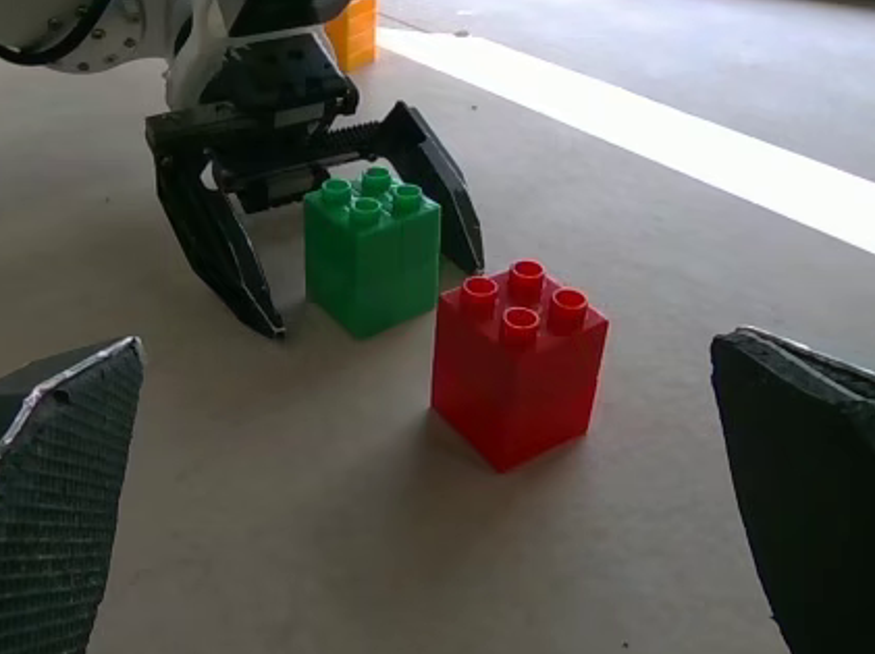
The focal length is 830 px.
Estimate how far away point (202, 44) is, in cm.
28.0
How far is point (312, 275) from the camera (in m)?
0.257
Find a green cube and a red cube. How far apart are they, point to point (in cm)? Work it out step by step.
Green cube: at (375, 229), depth ≈ 23.4 cm
Red cube: at (518, 358), depth ≈ 18.3 cm
Offset in the image plane ≈ 4.4 cm
Depth offset = 23.4 - 18.3 = 5.1 cm
Distance = sqrt(offset in the image plane^2 + depth offset^2) = sqrt(4.4^2 + 5.1^2) = 6.7 cm
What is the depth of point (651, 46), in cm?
49.5
